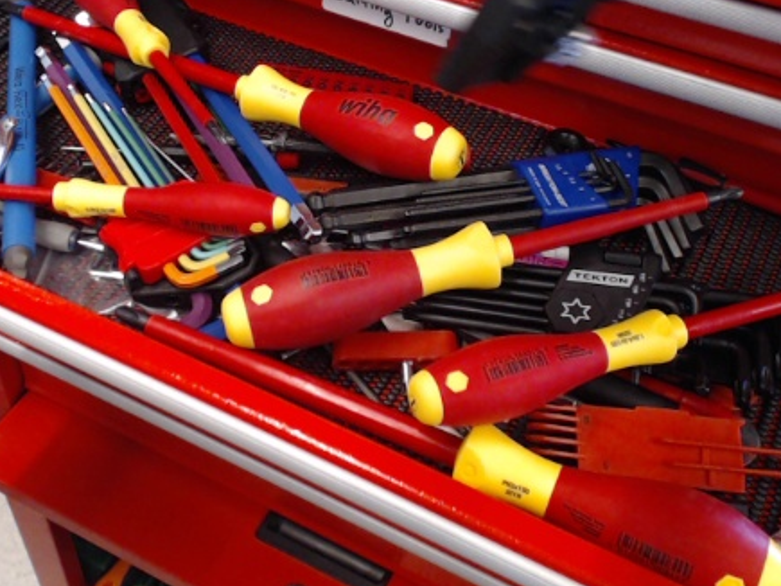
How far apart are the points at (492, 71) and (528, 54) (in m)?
0.012
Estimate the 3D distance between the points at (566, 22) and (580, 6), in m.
0.008
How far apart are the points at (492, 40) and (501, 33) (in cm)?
0.5
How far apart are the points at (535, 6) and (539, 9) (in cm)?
0.3
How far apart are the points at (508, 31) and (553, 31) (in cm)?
1.2
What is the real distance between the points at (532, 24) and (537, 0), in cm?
0.8
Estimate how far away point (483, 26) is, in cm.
30.7
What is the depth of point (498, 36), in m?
0.303
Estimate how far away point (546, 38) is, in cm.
29.9
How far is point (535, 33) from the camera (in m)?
0.303
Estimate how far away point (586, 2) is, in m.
0.286
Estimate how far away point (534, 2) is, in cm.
29.1
